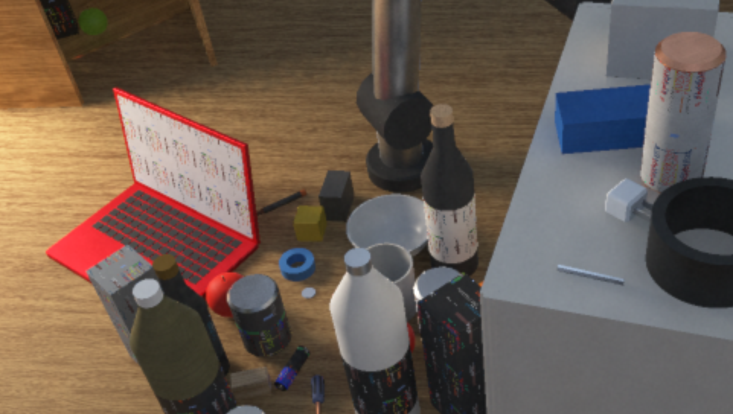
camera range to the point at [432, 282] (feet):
4
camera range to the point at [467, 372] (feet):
4
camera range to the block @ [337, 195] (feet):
5
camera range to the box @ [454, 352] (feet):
3
